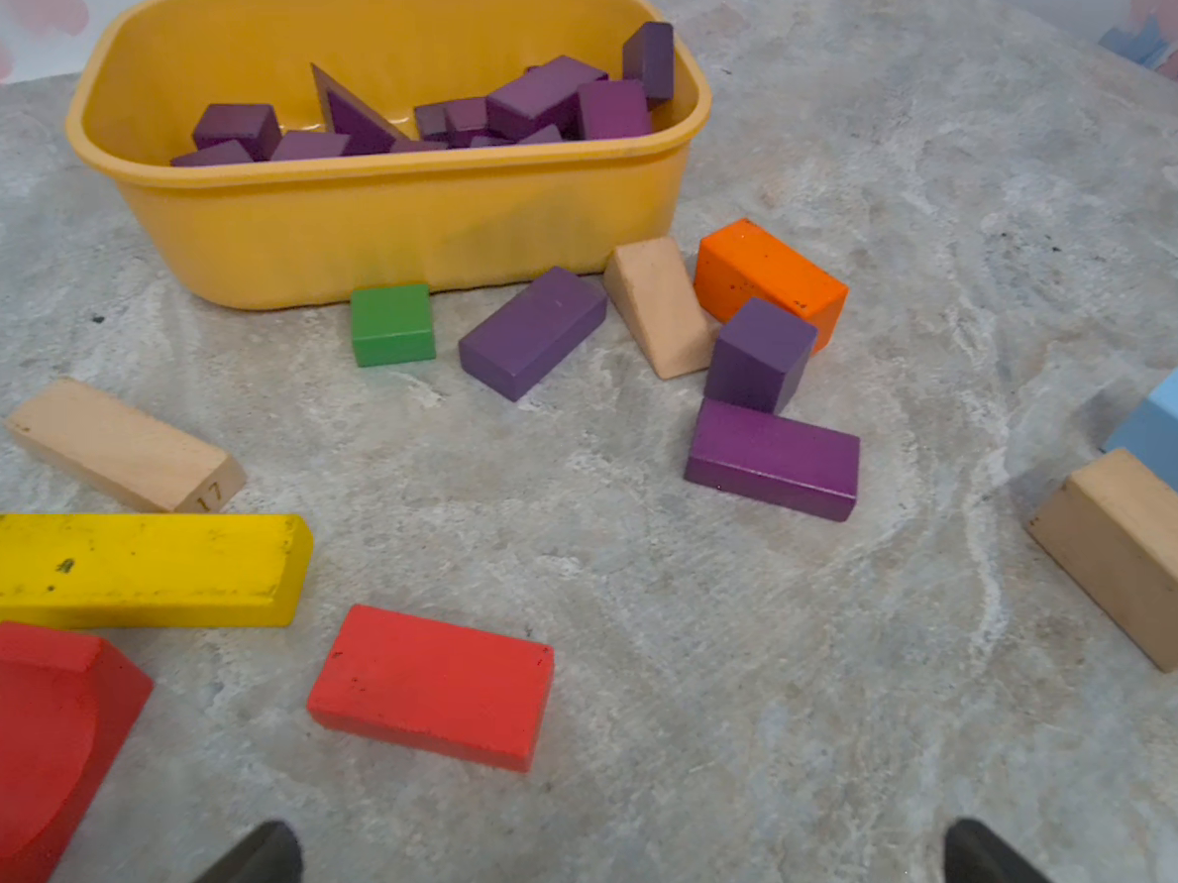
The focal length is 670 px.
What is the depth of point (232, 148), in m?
0.291
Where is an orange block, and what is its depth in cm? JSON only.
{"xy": [747, 265], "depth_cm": 27.5}
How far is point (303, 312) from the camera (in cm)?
28.2
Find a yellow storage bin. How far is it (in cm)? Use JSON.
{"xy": [271, 236], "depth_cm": 24.6}
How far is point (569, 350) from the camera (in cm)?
27.6
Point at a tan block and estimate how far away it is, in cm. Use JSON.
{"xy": [1163, 570], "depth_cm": 20.1}
